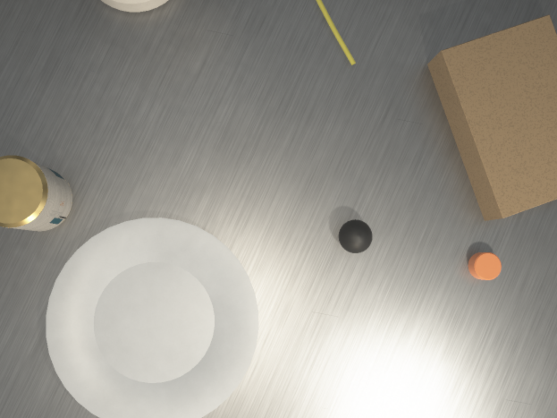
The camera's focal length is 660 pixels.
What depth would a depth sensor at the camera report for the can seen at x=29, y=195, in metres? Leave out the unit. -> 0.669
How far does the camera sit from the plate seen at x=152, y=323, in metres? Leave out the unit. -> 0.772
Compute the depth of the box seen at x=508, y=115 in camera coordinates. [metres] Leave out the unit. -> 0.762
